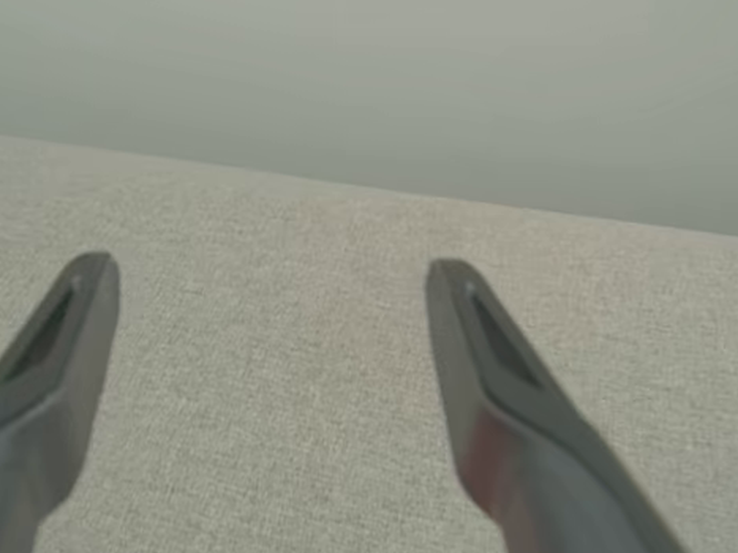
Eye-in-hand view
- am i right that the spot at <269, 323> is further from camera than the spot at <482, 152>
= nope
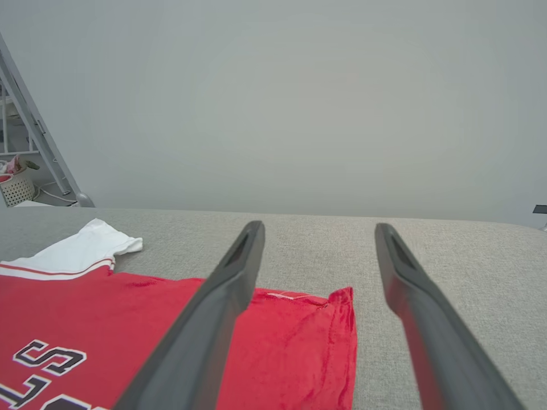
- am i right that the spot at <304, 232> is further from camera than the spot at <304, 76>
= nope
